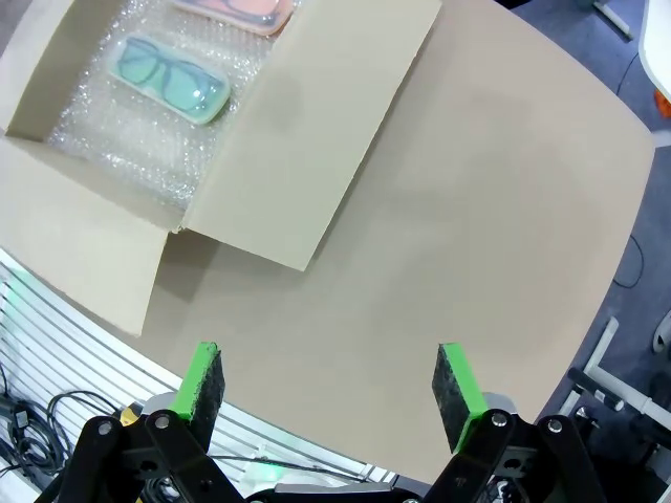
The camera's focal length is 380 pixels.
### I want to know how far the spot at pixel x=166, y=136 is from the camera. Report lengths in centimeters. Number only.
37.5

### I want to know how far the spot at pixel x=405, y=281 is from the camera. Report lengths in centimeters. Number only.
41.2

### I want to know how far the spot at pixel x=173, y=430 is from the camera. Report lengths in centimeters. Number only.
8.7

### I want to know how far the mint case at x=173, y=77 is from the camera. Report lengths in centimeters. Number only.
34.5

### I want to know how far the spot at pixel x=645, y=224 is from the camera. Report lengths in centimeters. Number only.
127.8

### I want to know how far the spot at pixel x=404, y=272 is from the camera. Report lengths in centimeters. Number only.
41.1

